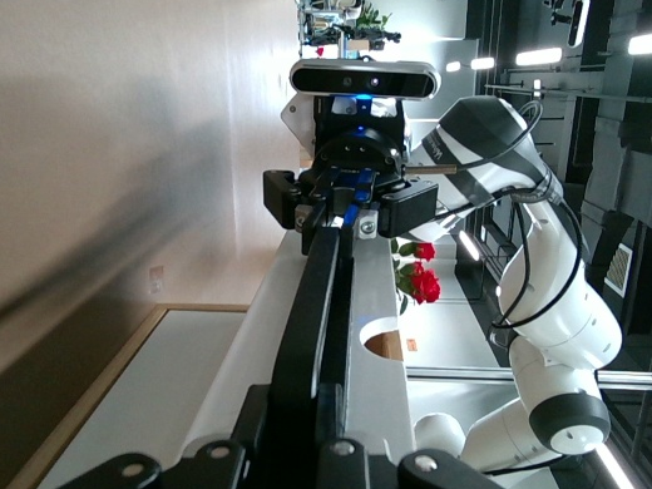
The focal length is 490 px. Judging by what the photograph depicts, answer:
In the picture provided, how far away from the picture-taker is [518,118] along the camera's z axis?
51.7 centimetres

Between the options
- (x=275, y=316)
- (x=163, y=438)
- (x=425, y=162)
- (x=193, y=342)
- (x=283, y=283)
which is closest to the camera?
(x=275, y=316)

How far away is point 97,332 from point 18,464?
9.1 cm

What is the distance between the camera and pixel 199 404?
1.004 feet

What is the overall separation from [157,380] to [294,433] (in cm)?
21.6

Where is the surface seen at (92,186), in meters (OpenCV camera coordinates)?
(-0.152, -0.038, 0.313)

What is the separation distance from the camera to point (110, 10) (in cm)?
32.6

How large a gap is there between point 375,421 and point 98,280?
0.23 metres

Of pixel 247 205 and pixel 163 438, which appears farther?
pixel 247 205

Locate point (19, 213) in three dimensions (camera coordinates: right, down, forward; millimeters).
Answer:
(-157, -16, 245)

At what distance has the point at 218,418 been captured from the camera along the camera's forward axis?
0.539 ft

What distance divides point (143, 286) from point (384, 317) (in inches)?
9.35

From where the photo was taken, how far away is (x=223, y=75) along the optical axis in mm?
613

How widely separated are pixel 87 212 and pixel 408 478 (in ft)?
0.90

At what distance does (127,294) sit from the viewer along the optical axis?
367 mm

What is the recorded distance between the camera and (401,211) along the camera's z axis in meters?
0.33

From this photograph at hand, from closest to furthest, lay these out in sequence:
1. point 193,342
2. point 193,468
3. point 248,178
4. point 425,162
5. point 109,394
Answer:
point 193,468 < point 109,394 < point 193,342 < point 425,162 < point 248,178

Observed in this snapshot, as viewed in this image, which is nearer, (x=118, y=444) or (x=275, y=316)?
(x=275, y=316)

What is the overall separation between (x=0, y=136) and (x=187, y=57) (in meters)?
0.28

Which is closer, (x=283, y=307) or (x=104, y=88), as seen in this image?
(x=283, y=307)

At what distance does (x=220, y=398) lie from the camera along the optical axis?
6.86 inches

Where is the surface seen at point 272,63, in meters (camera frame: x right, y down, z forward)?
(-0.109, -0.370, 0.977)

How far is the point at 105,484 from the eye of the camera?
10.6 centimetres
